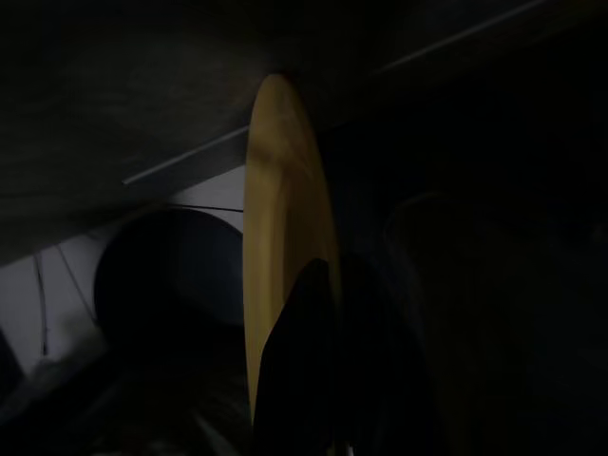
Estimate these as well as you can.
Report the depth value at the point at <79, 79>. About 122 millimeters.
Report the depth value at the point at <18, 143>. About 154 millimeters.
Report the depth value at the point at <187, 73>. About 144 millimeters.
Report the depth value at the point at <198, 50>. About 130 millimeters.
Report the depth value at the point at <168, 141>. About 232 millimeters.
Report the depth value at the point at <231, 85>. About 174 millimeters.
